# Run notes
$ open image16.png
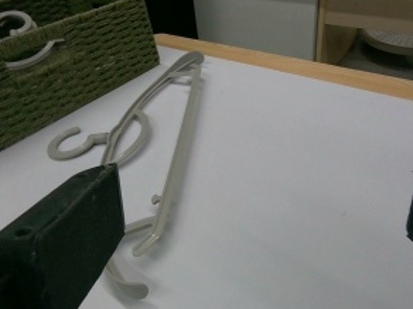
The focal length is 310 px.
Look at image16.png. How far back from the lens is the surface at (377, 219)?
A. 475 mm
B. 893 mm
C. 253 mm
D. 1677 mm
C. 253 mm
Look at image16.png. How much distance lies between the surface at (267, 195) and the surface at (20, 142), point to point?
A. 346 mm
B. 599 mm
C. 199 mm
A. 346 mm
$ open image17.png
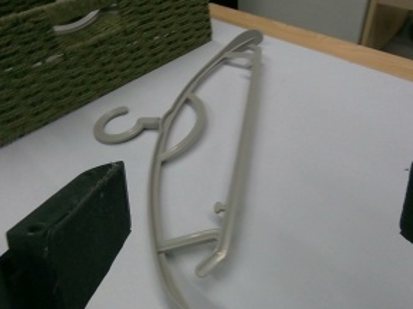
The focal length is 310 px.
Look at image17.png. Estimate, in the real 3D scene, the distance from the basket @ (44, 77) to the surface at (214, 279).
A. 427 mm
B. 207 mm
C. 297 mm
C. 297 mm
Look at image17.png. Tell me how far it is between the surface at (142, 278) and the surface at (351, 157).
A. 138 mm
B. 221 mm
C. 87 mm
B. 221 mm
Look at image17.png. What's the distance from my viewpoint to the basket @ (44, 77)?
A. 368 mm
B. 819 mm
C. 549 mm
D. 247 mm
A. 368 mm
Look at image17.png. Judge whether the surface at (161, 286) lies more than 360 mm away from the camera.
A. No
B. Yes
A. No
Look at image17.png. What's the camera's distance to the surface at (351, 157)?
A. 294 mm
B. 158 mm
A. 294 mm
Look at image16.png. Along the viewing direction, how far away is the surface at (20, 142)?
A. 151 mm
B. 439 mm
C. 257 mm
B. 439 mm
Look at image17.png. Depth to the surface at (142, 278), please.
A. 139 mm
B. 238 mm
B. 238 mm
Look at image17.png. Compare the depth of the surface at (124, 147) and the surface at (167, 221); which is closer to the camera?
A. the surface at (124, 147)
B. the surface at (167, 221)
B. the surface at (167, 221)
